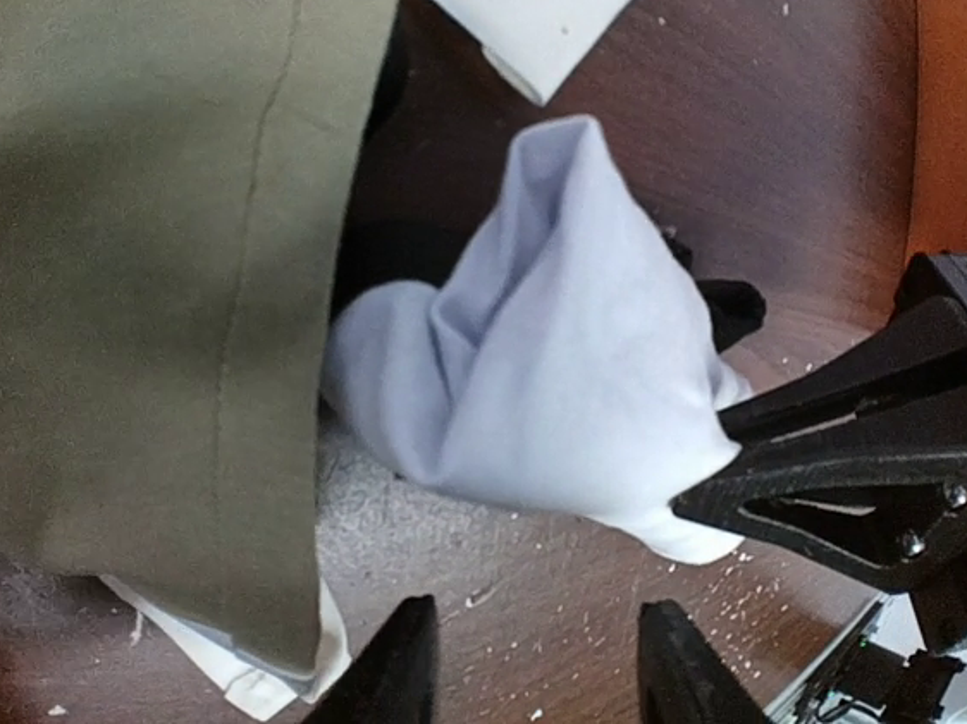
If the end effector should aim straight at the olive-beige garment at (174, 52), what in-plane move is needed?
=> left: 3.6 centimetres, then up: 9.3 centimetres
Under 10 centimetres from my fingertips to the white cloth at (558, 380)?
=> yes
